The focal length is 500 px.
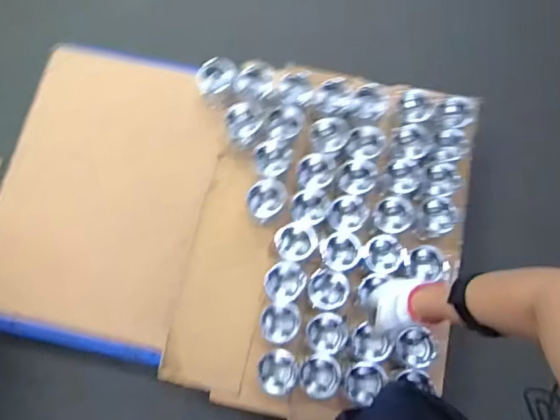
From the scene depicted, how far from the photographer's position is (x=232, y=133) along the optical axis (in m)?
1.358

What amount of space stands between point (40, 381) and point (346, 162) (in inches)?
39.08

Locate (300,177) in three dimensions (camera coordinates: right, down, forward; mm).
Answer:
(53, -83, 1309)

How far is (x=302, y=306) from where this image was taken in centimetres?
127.6

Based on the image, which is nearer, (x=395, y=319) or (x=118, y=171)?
(x=395, y=319)

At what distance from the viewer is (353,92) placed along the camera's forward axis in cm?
135.5

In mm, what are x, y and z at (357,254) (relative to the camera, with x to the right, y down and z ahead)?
(189, 109, 1233)

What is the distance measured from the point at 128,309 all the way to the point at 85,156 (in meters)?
0.599

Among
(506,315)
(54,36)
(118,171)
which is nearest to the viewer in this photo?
(506,315)

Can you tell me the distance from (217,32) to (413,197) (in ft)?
4.264

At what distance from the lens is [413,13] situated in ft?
6.362

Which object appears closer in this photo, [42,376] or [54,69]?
[42,376]

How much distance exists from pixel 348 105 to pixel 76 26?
125.3 cm

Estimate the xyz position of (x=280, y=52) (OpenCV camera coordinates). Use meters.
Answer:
(0.000, -0.701, 2.247)

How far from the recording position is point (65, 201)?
1716mm

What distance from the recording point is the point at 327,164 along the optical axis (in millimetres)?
1292

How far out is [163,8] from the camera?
6.867 feet

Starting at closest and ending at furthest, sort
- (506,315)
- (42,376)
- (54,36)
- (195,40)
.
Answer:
(506,315) → (42,376) → (54,36) → (195,40)

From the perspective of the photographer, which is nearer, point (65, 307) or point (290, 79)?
point (290, 79)

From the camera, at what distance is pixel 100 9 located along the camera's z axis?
6.587ft

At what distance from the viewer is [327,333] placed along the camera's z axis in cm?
121.6

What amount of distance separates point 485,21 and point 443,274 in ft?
3.275

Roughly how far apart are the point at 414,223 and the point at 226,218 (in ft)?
1.595
